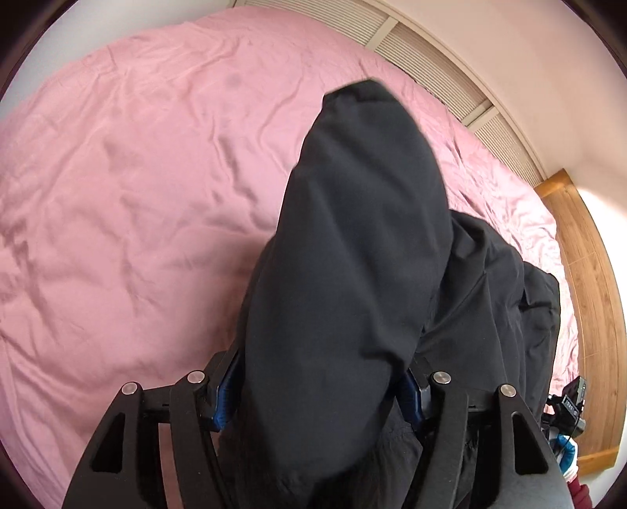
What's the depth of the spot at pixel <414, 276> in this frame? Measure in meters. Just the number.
0.090

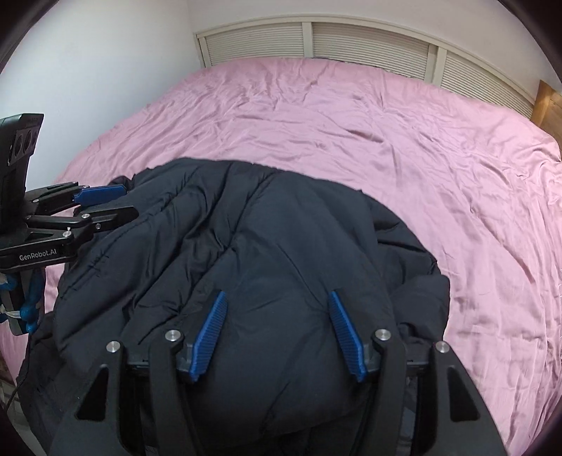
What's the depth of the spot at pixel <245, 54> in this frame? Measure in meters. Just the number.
1.006

